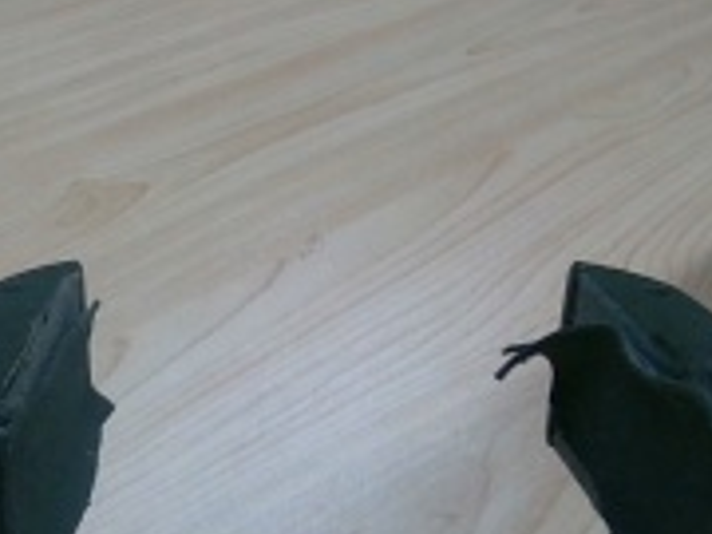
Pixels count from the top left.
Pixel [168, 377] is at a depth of 26 cm.
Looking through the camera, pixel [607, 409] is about 10 cm away.
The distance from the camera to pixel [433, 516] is 24 cm.
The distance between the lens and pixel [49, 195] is 31 cm.
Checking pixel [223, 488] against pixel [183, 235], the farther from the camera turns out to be pixel [183, 235].
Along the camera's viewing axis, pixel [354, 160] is 34 cm out.
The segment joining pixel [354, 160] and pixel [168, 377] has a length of 13 cm.
